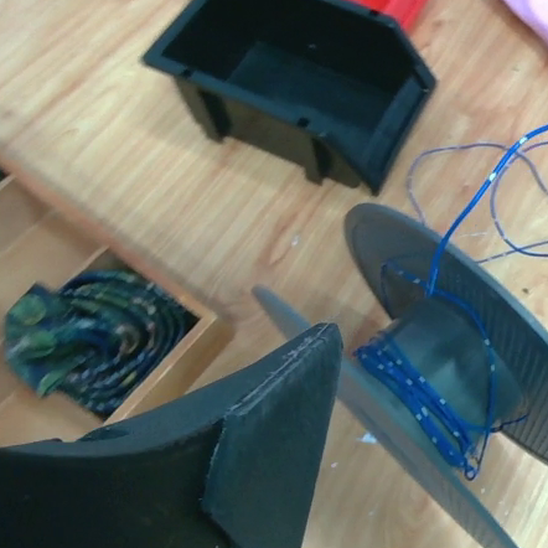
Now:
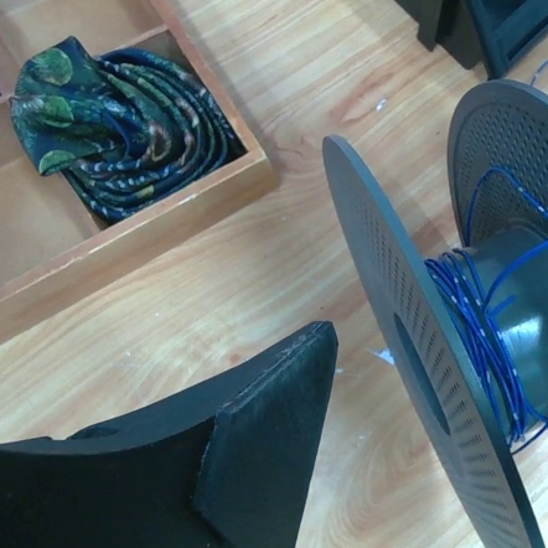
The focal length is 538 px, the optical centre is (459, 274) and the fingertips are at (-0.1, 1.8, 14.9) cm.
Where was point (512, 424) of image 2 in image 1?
[458, 441]
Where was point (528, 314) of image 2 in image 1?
[443, 359]
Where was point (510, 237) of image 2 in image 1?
[415, 306]
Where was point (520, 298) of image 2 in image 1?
[436, 348]
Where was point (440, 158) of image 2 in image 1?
[357, 264]
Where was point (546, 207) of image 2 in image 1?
[422, 279]
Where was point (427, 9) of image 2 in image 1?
[305, 156]
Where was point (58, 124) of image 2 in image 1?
[44, 353]
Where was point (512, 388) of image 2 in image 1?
[446, 415]
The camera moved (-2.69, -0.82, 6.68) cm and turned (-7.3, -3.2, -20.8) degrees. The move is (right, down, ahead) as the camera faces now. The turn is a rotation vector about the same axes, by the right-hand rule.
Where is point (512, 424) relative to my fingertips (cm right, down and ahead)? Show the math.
Match in image 1: (458, 441)
Lens distortion: small
Without the rotation = (458, 441) rotated by (7.3, 3.2, 20.8) degrees = (442, 364)
Disparity in x = 442 - 512 = -70 px
Pixels from centre = 442 - 459 = -17 px
Depth = (focal length * move right - pixels from centre * move ahead) / disparity = (538 * (-2.69) - (-17) * 6.68) / (-70) = (-1447.22 - (-113.56)) / (-70) = -1333.66 / (-70) = 19.1 cm
Right of the camera = (x - centre x) * depth / focal length = (512 - 459) * 19.1 / 538 = 1.9 cm
Down from the camera = (y - centre y) * depth / focal length = (424 - 274) * 19.1 / 538 = 5.3 cm
Offset = (right, down, depth) - fingertips = (1.9, 5.3, 19.1) - (-0.1, 1.8, 14.9) = (2.0, 3.5, 4.2) cm
If I closed now, would that point be between the fingertips? no
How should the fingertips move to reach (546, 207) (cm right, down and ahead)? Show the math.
Match in image 1: (422, 279)
Lens distortion: small
Without the rotation = (422, 279) rotated by (7.3, 3.2, 20.8) degrees = (464, 204)
Disparity in x = 464 - 546 = -82 px
Pixels from centre = 464 - 459 = 5 px
Depth = (focal length * move right - pixels from centre * move ahead) / disparity = (538 * (-2.69) - 5 * 6.68) / (-82) = (-1447.22 - 33.4) / (-82) = -1480.62 / (-82) = 18.1 cm
Right of the camera = (x - centre x) * depth / focal length = (546 - 459) * 18.1 / 538 = 2.9 cm
Down from the camera = (y - centre y) * depth / focal length = (207 - 274) * 18.1 / 538 = -2.3 cm
Offset = (right, down, depth) - fingertips = (2.9, -2.3, 18.1) - (-0.1, 1.8, 14.9) = (3.0, -4.1, 3.2) cm
If I closed now, would that point be between the fingertips? no
